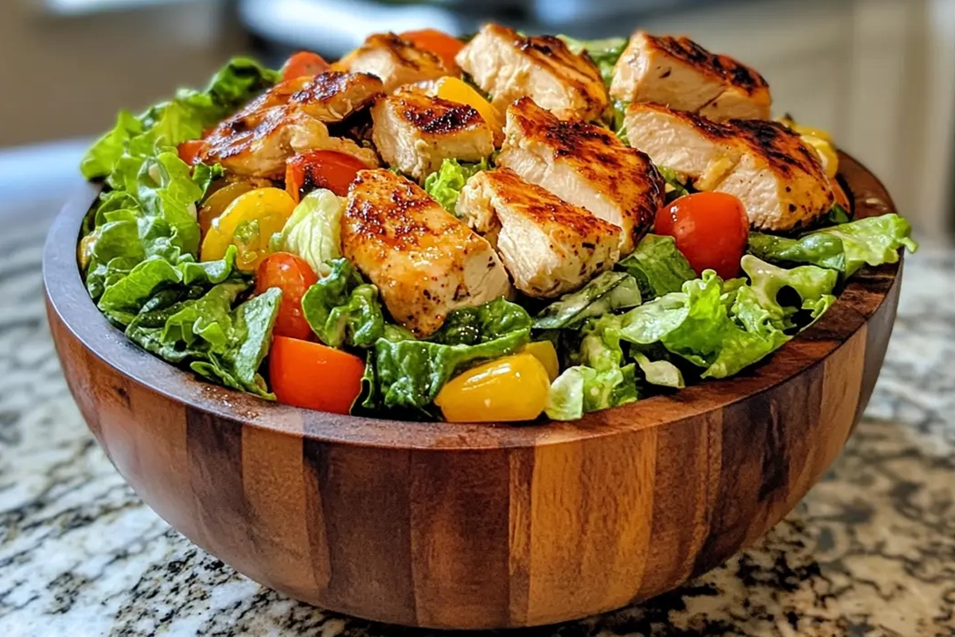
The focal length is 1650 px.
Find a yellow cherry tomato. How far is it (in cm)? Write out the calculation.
Location: (496, 392)
Endpoints: (435, 404), (549, 380)
Apparent span = sqrt((549 - 435)^2 + (404 - 380)^2) = 116 px
Real span ≈ 3.3 cm
Depth = focal length * real span / apparent span = 1650 * 3.3 / 116 = 46.9 cm
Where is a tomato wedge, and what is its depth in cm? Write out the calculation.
Location: (314, 375)
Endpoints: (268, 359), (360, 391)
Apparent span = sqrt((360 - 268)^2 + (391 - 359)^2) = 97 px
Real span ≈ 2.9 cm
Depth = focal length * real span / apparent span = 1650 * 2.9 / 97 = 49.3 cm
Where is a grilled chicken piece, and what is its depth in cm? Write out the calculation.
Location: (737, 162)
Endpoints: (626, 115), (832, 201)
Apparent span = sqrt((832 - 626)^2 + (201 - 115)^2) = 223 px
Real span ≈ 7.6 cm
Depth = focal length * real span / apparent span = 1650 * 7.6 / 223 = 56.2 cm
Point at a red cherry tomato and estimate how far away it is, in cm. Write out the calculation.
Location: (707, 230)
Endpoints: (667, 205), (742, 253)
Apparent span = sqrt((742 - 667)^2 + (253 - 205)^2) = 89 px
Real span ≈ 2.9 cm
Depth = focal length * real span / apparent span = 1650 * 2.9 / 89 = 53.8 cm
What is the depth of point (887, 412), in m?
0.676
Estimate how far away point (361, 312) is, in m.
0.504
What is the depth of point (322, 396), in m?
0.491
